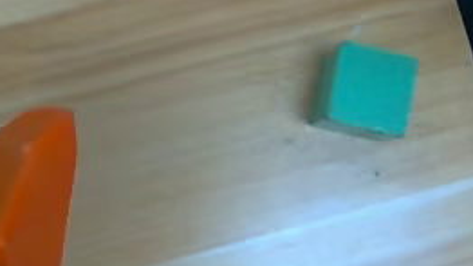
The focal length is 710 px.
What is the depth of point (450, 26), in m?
0.401
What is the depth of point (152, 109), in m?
0.377
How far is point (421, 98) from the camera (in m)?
0.393
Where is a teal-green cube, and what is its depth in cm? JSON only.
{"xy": [363, 100], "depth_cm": 34.7}
